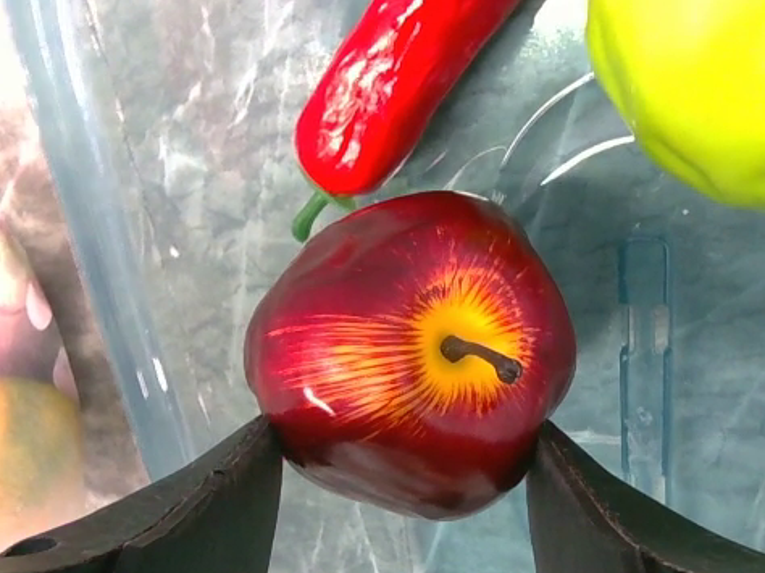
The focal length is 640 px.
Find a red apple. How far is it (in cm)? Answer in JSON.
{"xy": [413, 352], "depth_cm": 11.9}
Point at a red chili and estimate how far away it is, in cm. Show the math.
Pixel: (391, 76)
Endpoints: (339, 47), (432, 114)
Size in the image = sqrt((432 - 339)^2 + (114 - 47)^2) = 115 px
Actual size ≈ 2.9 cm
Depth = focal length * actual size / size in the image = 640 * 2.9 / 115 = 16.1 cm
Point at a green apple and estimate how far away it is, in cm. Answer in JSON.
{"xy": [752, 66], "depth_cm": 8.7}
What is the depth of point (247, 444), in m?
0.123
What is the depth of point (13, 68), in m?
0.258
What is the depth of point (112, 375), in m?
0.310
